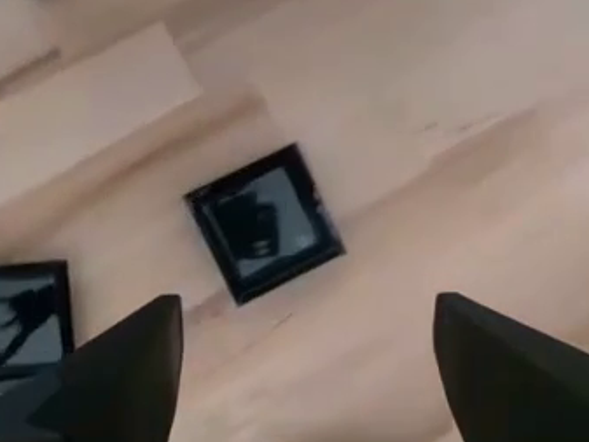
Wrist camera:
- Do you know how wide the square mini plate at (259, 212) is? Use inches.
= 2.3
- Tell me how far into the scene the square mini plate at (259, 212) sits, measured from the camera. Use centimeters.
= 28.5
